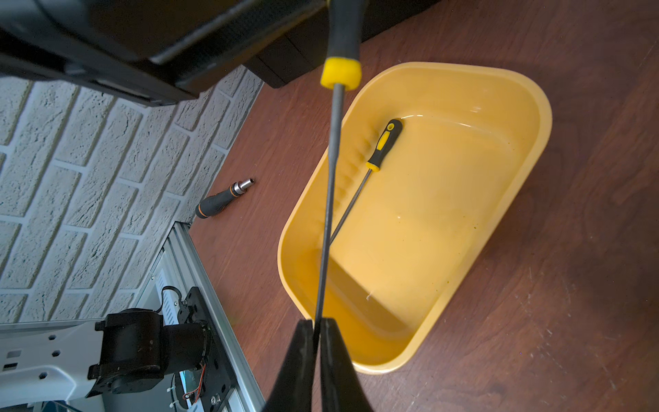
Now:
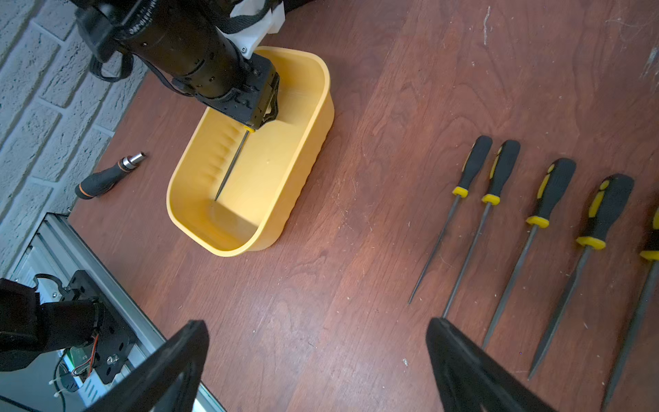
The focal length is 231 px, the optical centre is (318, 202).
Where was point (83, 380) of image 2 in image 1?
[192, 403]
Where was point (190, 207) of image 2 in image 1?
[298, 260]
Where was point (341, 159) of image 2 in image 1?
[535, 235]
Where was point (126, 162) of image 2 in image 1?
[236, 187]
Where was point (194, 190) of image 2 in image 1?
[304, 240]
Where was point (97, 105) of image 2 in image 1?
[216, 126]
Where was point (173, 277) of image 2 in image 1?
[276, 329]
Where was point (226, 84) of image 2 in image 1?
moved
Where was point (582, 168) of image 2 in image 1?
out of view
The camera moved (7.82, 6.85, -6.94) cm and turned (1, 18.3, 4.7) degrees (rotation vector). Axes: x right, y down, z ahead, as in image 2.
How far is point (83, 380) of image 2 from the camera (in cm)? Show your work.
In image 1: (192, 403)
Lens distortion: small, but non-square pixels can throw off triangulation
Depth by eye ≈ 33.9 cm
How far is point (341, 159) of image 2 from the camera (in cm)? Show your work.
In image 1: (535, 235)
Lens distortion: small
Without the rotation = (535, 235) rotated by (-1, -18.3, -4.7) degrees = (427, 220)
Disparity in x = 427 − 341 = 86 px
Pixels from centre = 427 − 318 = 109 px
Depth = (focal length × move right − pixels from centre × move ahead) ÷ disparity = (231 × 7.82 − 109 × (-6.94)) ÷ 86 = (1806.42 − (-756.46)) ÷ 86 = 2562.88 ÷ 86 = 29.8 cm
